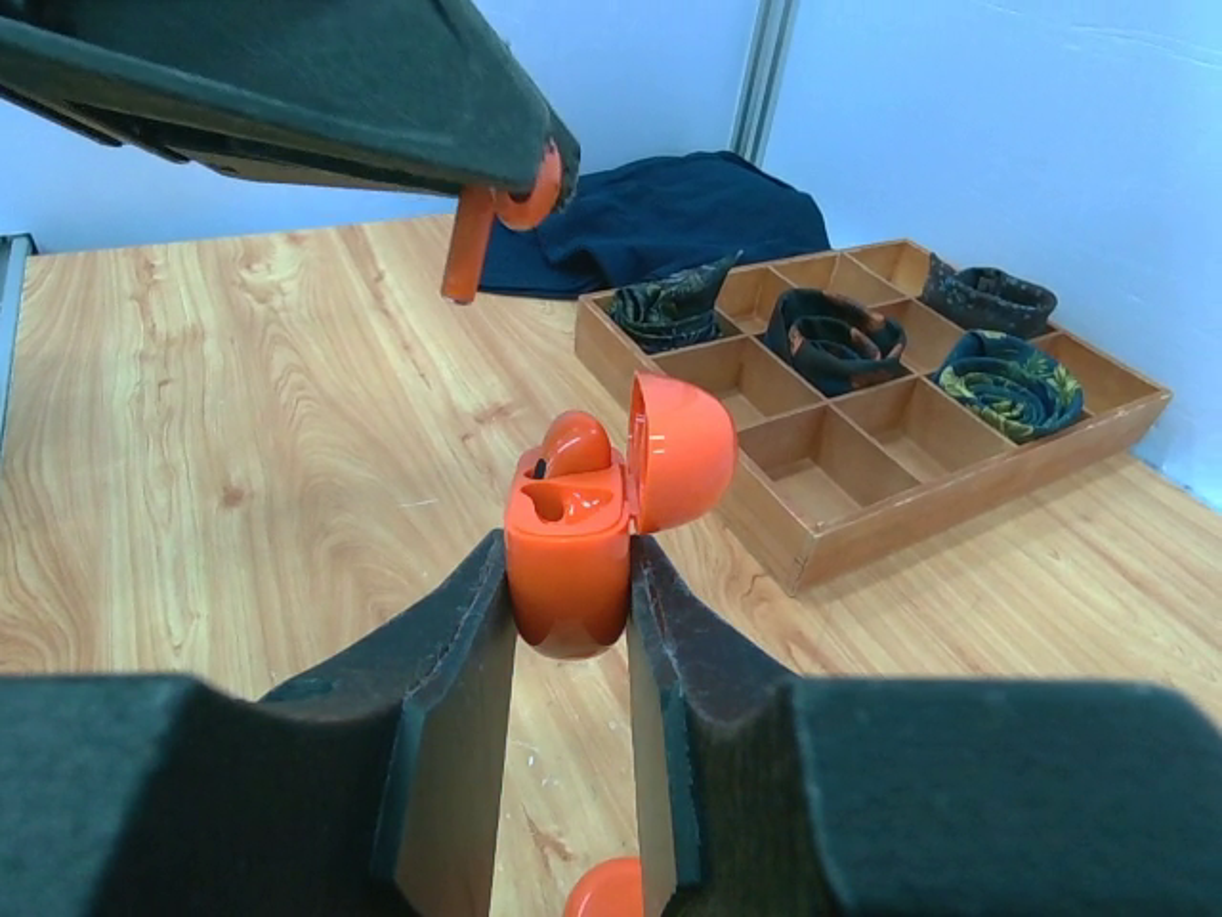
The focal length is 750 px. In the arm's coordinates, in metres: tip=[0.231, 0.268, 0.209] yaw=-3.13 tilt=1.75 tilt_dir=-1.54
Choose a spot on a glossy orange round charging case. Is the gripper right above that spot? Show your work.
Glossy orange round charging case: pixel (579, 497)
Where the gripper would land: (573, 551)
Error right in the picture ≈ -0.001 m
Error up in the picture ≈ -0.012 m (measured parallel to the ground, though from here the point appears above the landing spot)
Picture right, in the arm's axes = (cos(yaw), sin(yaw)) = (cos(-3.13), sin(-3.13)) = (-1.000, -0.012)
Picture up, in the arm's axes = (-sin(yaw), cos(yaw)) = (0.012, -1.000)
Move = error right * picture right + error up * picture up = -0.001 * (-1.000, -0.012) + (-0.012) * (0.012, -1.000) = (0.001, 0.012) m
New position = tip + move = (0.231, 0.268) + (0.001, 0.012) = (0.232, 0.280) m
Distance to move = sqrt(0.001^2 + 0.012^2) = 0.012 m
Lined up (within 0.02 m)? 0.012 < 0.02, so yes
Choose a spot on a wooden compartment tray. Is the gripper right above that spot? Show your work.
Wooden compartment tray: pixel (846, 478)
Where the gripper would land: (573, 551)
Error right in the picture ≈ 0.184 m
Error up in the picture ≈ 0.251 m
Picture right, in the arm's axes = (cos(yaw), sin(yaw)) = (cos(-3.13), sin(-3.13)) = (-1.000, -0.012)
Picture up, in the arm's axes = (-sin(yaw), cos(yaw)) = (0.012, -1.000)
Move = error right * picture right + error up * picture up = 0.184 * (-1.000, -0.012) + 0.251 * (0.012, -1.000) = (-0.181, -0.253) m
New position = tip + move = (0.231, 0.268) + (-0.181, -0.253) = (0.050, 0.015) m
Distance to move = sqrt((-0.181)^2 + (-0.253)^2) = 0.311 m
Lined up (within 0.02 m)? 0.311 >= 0.02, so no
